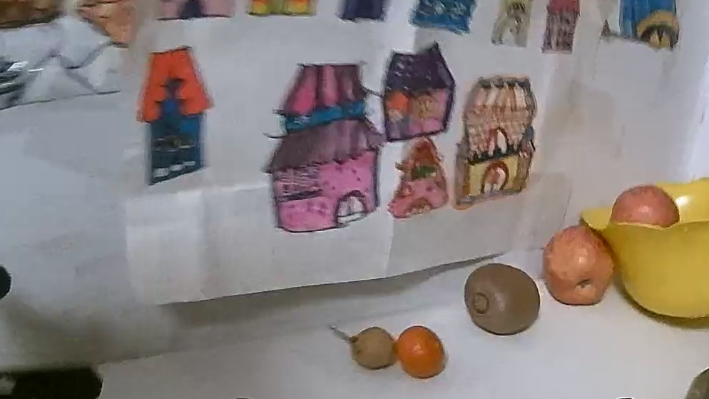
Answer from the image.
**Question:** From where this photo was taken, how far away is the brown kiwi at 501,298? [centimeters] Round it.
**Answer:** 39 centimeters.

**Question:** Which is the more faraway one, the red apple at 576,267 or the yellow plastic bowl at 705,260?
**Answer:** The red apple.

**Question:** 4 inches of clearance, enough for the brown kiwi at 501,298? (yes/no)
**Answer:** Yes.

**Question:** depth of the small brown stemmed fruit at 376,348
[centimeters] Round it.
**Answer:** 34 centimeters.

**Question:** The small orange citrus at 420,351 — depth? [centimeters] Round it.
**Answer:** 34 centimeters.

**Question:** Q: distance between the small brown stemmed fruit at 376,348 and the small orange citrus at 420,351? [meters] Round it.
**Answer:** 0.03 meters.

